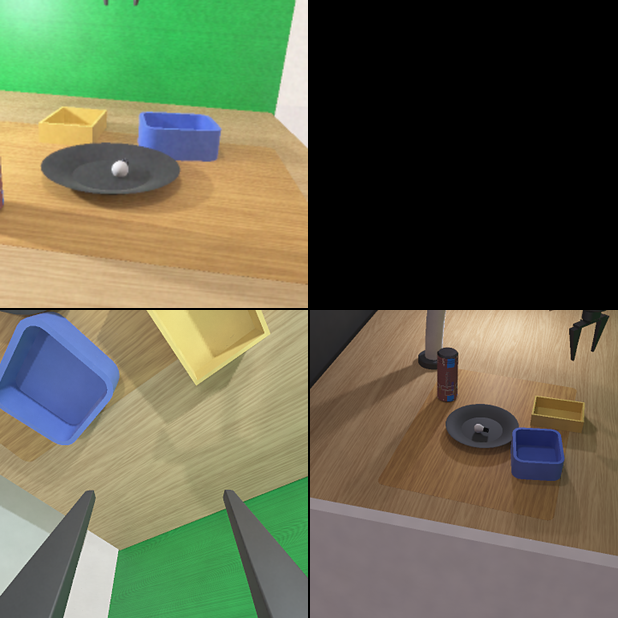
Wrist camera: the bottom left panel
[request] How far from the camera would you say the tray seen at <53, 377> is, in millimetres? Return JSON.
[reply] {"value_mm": 288}
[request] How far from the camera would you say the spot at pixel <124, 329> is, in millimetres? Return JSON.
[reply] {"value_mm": 254}
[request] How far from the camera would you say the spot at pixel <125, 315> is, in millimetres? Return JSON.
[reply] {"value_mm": 245}
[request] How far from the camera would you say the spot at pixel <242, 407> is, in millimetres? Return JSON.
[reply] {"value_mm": 310}
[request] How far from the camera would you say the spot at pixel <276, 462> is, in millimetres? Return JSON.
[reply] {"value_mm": 371}
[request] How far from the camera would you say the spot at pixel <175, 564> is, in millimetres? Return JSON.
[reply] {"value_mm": 447}
